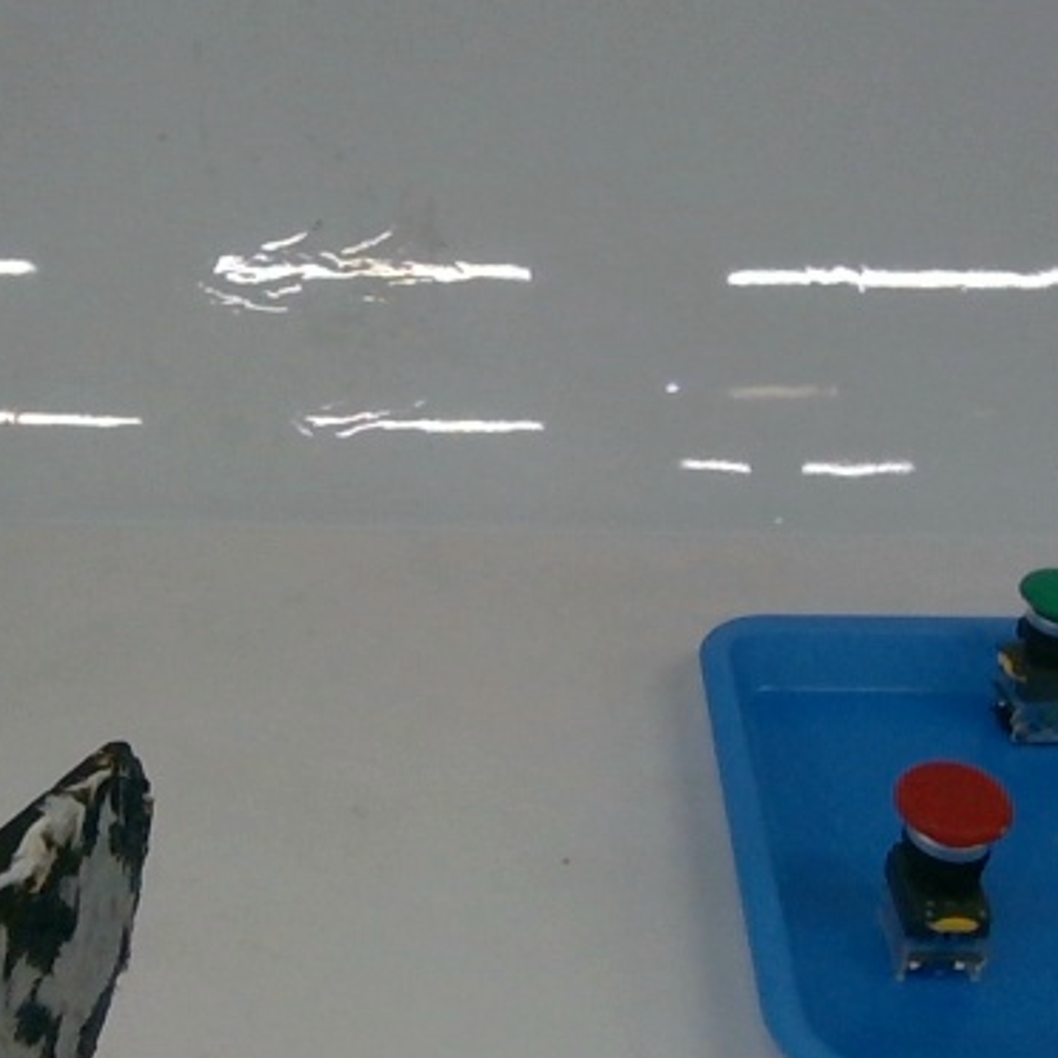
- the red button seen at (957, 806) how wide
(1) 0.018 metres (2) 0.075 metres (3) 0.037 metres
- (3) 0.037 metres
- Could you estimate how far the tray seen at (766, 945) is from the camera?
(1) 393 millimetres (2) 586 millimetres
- (1) 393 millimetres
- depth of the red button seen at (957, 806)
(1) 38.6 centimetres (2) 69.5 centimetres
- (1) 38.6 centimetres
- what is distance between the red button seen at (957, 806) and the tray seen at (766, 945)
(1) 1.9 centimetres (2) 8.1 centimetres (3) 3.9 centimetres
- (2) 8.1 centimetres
